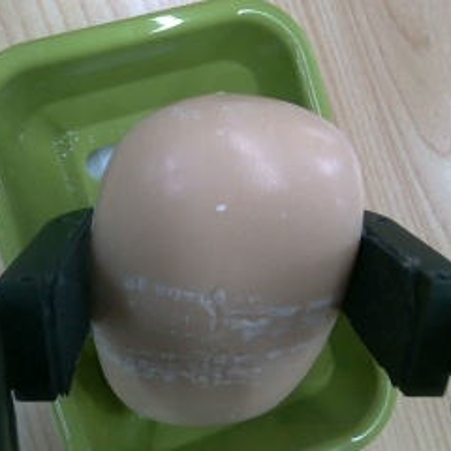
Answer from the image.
Q1. Which way across the photo must the green dish at x=62, y=93 be dragged so that it reaches the pale pink oval soap bar? Answer right or left.
Options: left | right
A1. right

Q2. If the green dish at x=62, y=93 were pushed to the pale pink oval soap bar, would it move closer to the viewer or farther from the viewer?
Options: closer | farther
A2. closer

Q3. Using the pale pink oval soap bar as the origin, is the green dish at x=62, y=93 up or down along the image's vertical axis?
Options: up | down
A3. up

Q4. Is the pale pink oval soap bar more than 30mm wide?
Options: No | Yes
A4. Yes

